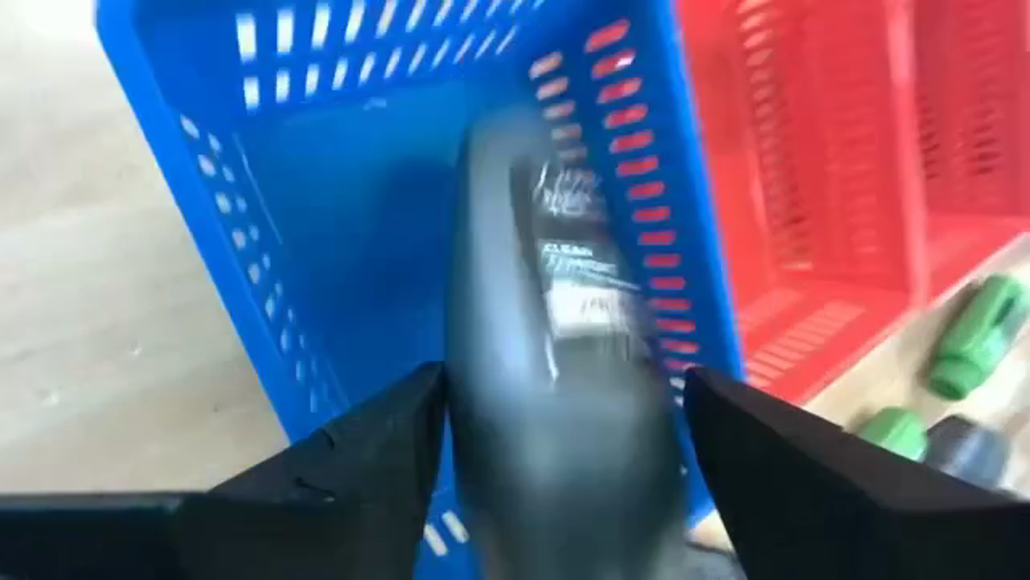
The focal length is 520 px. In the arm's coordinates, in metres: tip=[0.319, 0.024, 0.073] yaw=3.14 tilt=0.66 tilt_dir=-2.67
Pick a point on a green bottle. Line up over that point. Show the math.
Green bottle: pixel (977, 339)
Spot straight below the gripper: (567, 386)
Error right in the image: about 0.354 m
Error up in the image: about -0.024 m (measured parallel to the ground, though from here the point appears above the landing spot)
Image right, in the arm's axes = (cos(yaw), sin(yaw)) = (cos(3.14), sin(3.14)) = (-1.000, 0.002)
Image up, in the arm's axes = (-sin(yaw), cos(yaw)) = (-0.002, -1.000)
Move = error right * image right + error up * image up = 0.354 * (-1.000, 0.002) + (-0.024) * (-0.002, -1.000) = (-0.354, 0.025) m
Target = tip + move = (0.319, 0.024) + (-0.354, 0.025) = (-0.035, 0.049) m
Distance to move = sqrt((-0.354)^2 + 0.025^2) = 0.355 m
Lined up already (within 0.02 m)? 0.355 >= 0.02, so no
